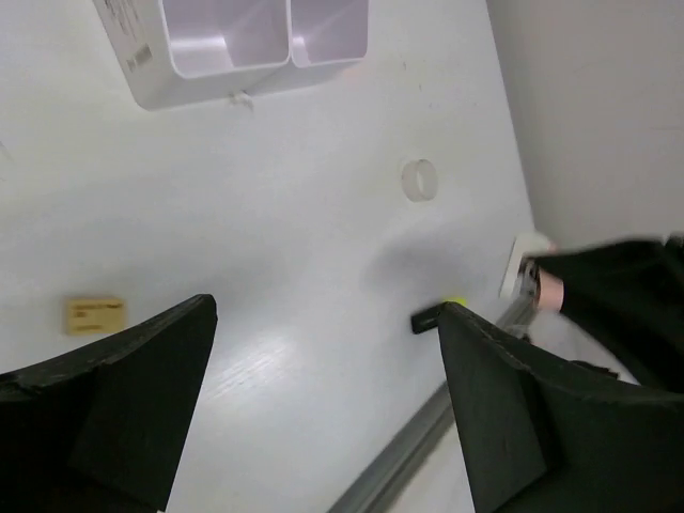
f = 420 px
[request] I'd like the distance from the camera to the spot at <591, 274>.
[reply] I'd estimate 29.2 cm.
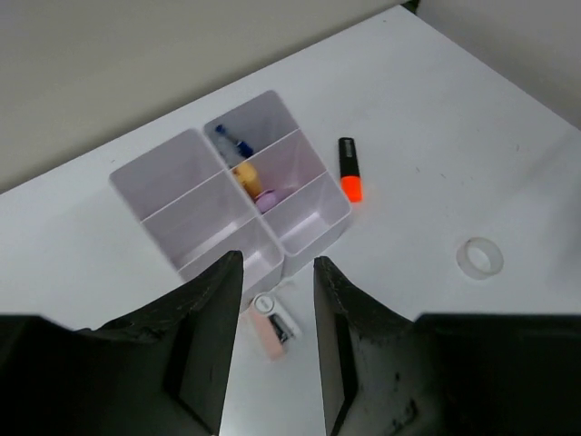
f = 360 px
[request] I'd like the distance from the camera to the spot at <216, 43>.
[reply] I'd estimate 49.8 cm.
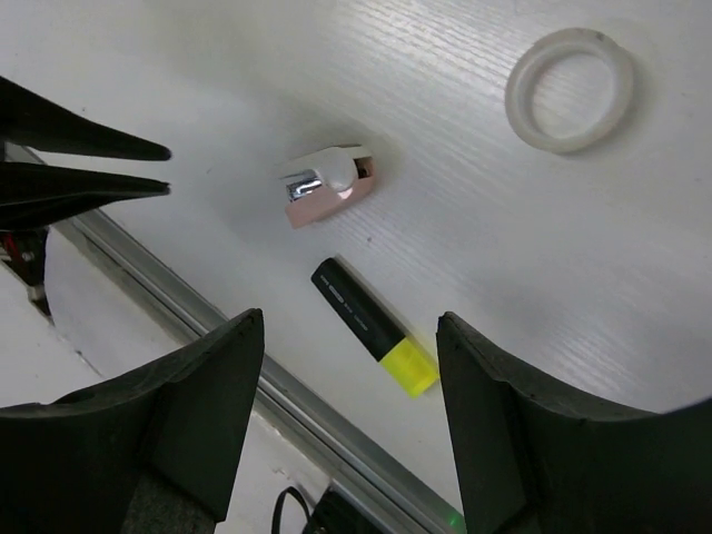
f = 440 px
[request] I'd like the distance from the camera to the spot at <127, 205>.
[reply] I'd estimate 40.1 cm.
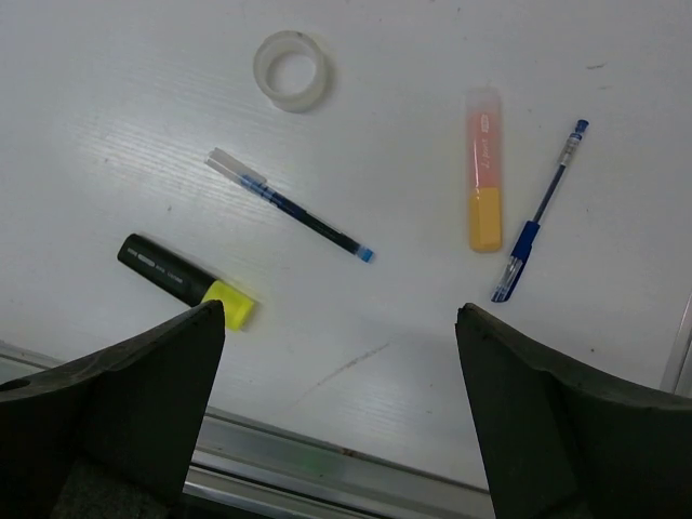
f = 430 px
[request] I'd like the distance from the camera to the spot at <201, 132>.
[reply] I'd estimate 31.7 cm.
